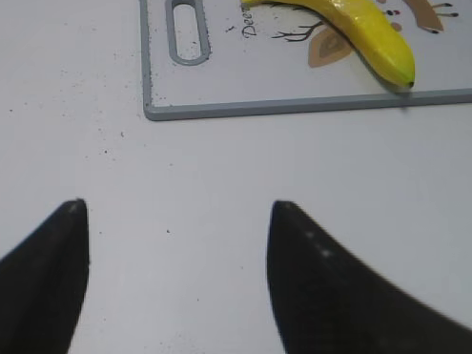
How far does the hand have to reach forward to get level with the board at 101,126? Around 11 in to go.
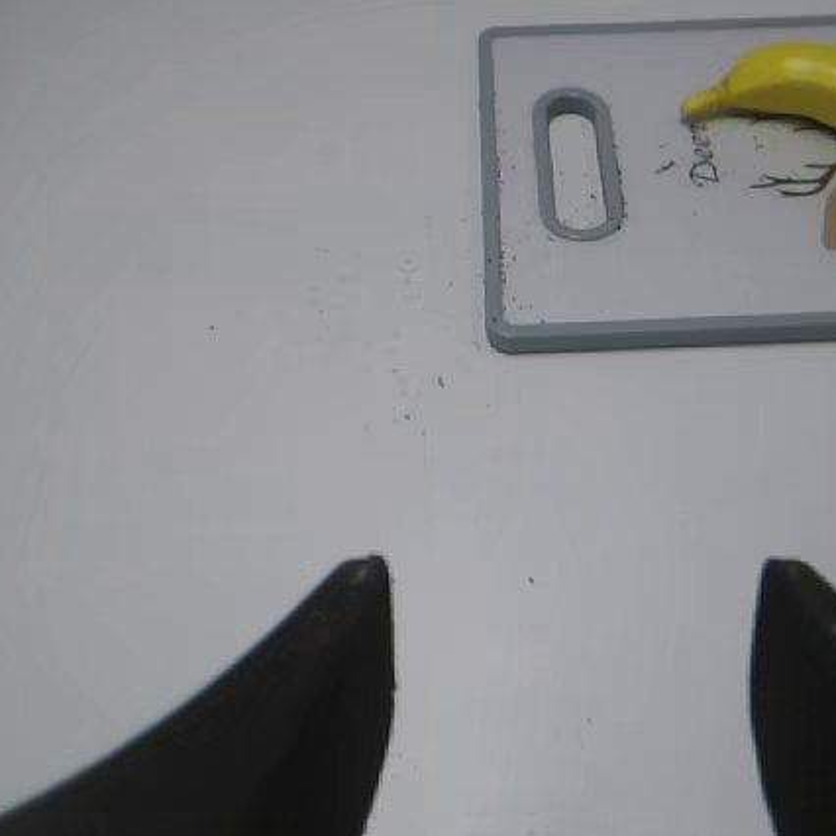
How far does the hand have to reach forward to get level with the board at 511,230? Around 14 in to go.
